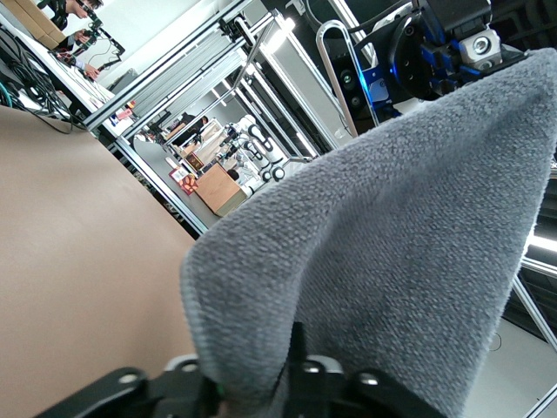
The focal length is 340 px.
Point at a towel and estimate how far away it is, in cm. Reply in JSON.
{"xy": [387, 247], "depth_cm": 14.5}
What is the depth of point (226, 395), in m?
0.108
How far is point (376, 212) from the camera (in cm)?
13.9
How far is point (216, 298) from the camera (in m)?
0.104
